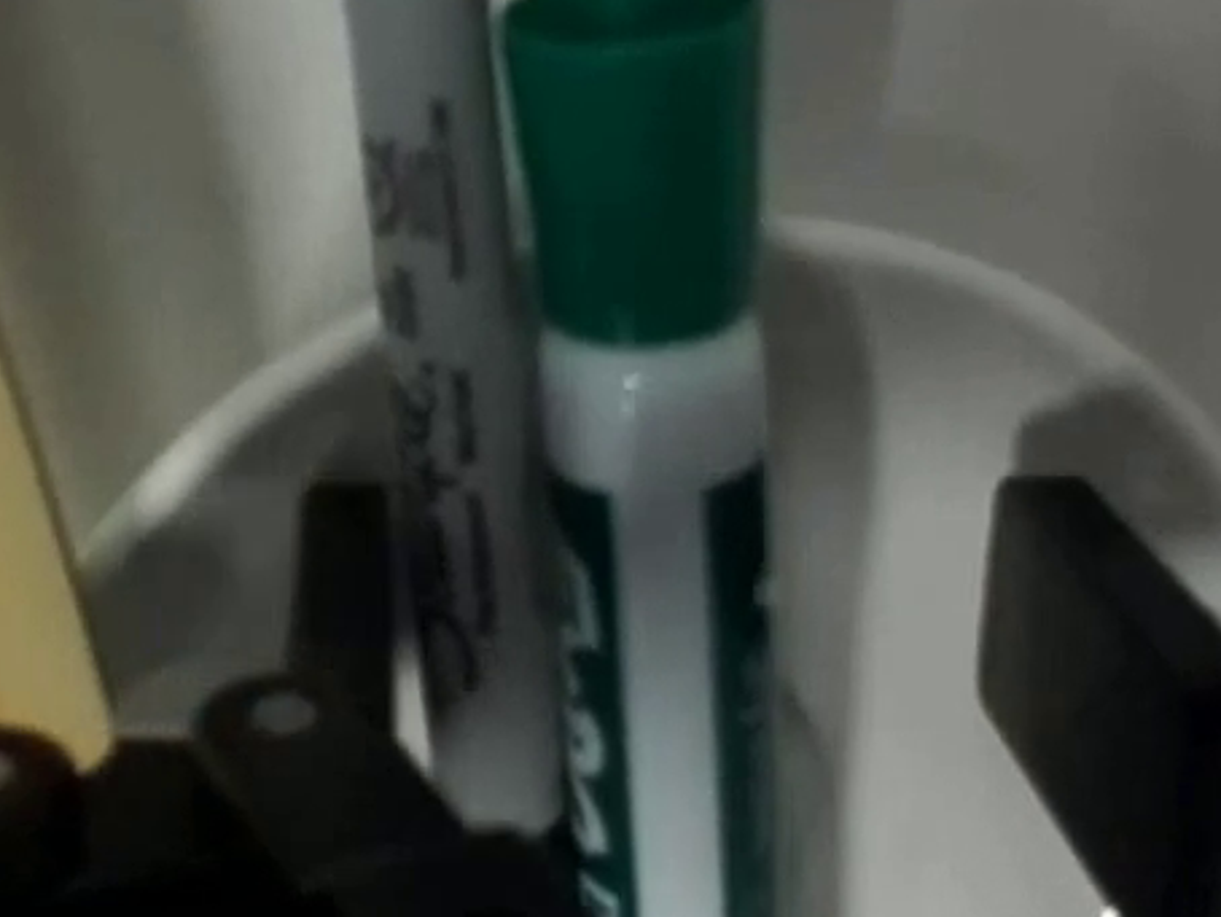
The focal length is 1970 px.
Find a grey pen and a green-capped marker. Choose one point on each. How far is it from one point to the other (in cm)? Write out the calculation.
Grey pen: at (439, 246), depth ~ 15.2 cm
Green-capped marker: at (646, 436), depth ~ 15.6 cm
Difference across the image ~ 2.2 cm
Depth difference = 15.6 - 15.2 = 0.4 cm
Distance = sqrt(difference across the image**2 + depth difference**2) = sqrt(2.2**2 + 0.4**2) = 2.2 cm
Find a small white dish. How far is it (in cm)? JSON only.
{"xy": [956, 436], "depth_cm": 18.1}
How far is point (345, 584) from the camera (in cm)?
14.2
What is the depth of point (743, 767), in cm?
16.7
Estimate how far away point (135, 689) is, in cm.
17.9
